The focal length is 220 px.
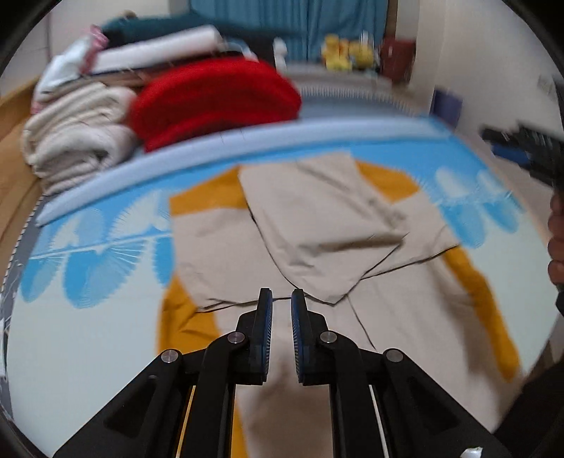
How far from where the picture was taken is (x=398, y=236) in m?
0.370

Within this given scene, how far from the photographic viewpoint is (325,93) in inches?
40.99

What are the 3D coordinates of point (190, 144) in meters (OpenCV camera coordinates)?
(-0.294, -0.310, 0.616)

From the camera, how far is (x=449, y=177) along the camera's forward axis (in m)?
0.570

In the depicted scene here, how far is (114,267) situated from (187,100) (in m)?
0.513

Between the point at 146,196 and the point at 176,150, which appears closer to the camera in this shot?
the point at 146,196

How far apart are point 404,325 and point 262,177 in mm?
402

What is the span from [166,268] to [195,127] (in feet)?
1.609

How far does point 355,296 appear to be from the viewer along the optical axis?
0.326 m

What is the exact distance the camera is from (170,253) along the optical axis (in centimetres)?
39.3

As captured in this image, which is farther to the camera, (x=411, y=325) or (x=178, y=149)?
(x=178, y=149)

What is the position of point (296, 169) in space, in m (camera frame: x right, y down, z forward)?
(0.036, -0.160, 0.478)

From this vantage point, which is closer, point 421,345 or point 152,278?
point 421,345

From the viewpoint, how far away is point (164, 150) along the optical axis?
0.600 m

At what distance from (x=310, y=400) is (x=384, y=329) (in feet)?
0.497

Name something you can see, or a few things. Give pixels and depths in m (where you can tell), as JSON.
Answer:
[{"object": "orange cloth", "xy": [472, 282]}, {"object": "beige garment", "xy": [328, 243], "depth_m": 0.373}, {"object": "blue-and-white patterned mat", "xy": [95, 247], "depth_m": 0.400}, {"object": "red knit", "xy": [215, 95], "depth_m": 0.541}]

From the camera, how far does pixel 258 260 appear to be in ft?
1.205

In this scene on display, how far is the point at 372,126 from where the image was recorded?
2.403ft
